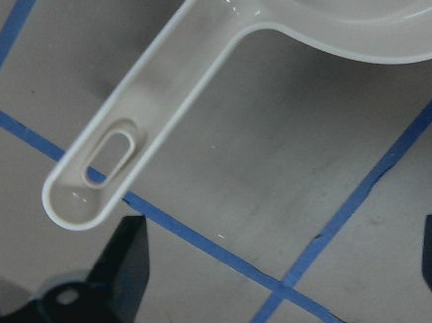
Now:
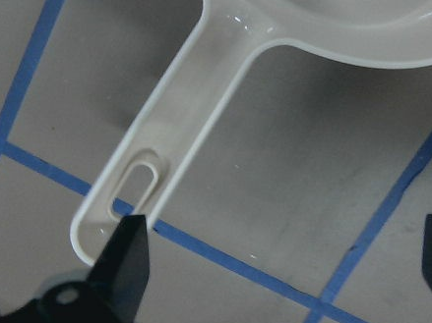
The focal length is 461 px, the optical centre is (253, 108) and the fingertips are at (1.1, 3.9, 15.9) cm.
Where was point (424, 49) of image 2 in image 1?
[407, 47]
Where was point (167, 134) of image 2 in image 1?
[147, 106]
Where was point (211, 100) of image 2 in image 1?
[193, 77]
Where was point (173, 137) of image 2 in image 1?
[153, 110]
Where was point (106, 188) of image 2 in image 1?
[81, 155]
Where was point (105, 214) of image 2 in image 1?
[79, 178]
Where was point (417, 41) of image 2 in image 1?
[400, 39]
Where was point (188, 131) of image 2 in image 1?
[168, 104]
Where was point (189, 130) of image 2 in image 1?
[169, 103]
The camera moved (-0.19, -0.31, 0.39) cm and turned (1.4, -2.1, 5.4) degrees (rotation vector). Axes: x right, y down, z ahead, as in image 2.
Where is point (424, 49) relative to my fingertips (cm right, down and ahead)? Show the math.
Match in image 1: (407, 47)
Lens distortion: small
Corrected for the turn = (407, 47) rotated by (-1.4, 2.1, -5.4) degrees = (419, 43)
Parallax in y = 43 − 49 = -6 px, too small to triangulate
Depth by eye ≈ 22.8 cm
Right of the camera = (x − centre x) × depth ÷ focal length = (424 − 253) × 22.8 ÷ 461 = 8.5 cm
Down from the camera = (y − centre y) × depth ÷ focal length = (49 − 108) × 22.8 ÷ 461 = -2.9 cm
From the fingertips = (right, down, depth) − fingertips = (8.5, -2.9, 22.8) − (1.1, 3.9, 15.9) = (7.4, -6.8, 6.9) cm
Between the fingers? no
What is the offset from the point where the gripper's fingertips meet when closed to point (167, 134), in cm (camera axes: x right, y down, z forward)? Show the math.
Match in image 1: (147, 106)
Lens distortion: small
Corrected for the turn = (147, 106) rotated by (-1.4, 2.1, -5.4) degrees = (165, 126)
Parallax in y = 126 − 134 = -8 px, too small to triangulate
Depth by eye ≈ 20.5 cm
Right of the camera = (x − centre x) × depth ÷ focal length = (167 − 253) × 20.5 ÷ 461 = -3.8 cm
Down from the camera = (y − centre y) × depth ÷ focal length = (134 − 108) × 20.5 ÷ 461 = 1.2 cm
From the fingertips = (right, down, depth) − fingertips = (-3.8, 1.2, 20.5) − (1.1, 3.9, 15.9) = (-4.9, -2.7, 4.6) cm
Between the fingers? no
